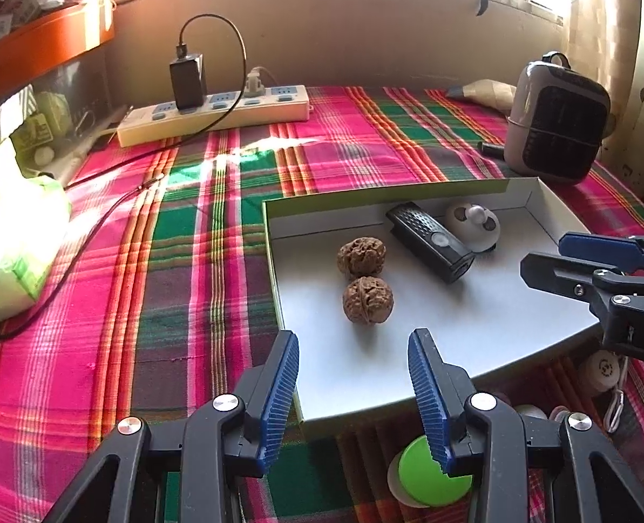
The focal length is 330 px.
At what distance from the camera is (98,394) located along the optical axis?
6.14 inches

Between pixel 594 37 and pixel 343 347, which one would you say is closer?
pixel 343 347

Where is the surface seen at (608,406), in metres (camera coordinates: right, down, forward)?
(0.183, 0.098, 0.141)

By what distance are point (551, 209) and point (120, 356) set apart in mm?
349

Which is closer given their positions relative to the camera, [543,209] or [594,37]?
[543,209]

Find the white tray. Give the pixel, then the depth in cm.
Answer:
(514, 319), 19.2 cm

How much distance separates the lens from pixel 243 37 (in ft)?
1.510

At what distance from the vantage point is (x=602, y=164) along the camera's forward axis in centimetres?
37.5

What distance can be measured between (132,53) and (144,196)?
1.206 ft

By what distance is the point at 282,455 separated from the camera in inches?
5.62

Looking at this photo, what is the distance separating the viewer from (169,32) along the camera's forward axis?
423mm

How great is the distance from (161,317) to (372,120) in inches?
13.43

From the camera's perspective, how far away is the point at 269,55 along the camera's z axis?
49.0 cm

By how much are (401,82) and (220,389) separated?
1.942ft

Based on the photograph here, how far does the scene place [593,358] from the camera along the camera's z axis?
0.487ft

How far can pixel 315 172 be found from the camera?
303 mm

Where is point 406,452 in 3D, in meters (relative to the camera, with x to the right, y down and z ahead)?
(0.033, 0.079, 0.117)

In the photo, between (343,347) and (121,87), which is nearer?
(343,347)

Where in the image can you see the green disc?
(433, 473)
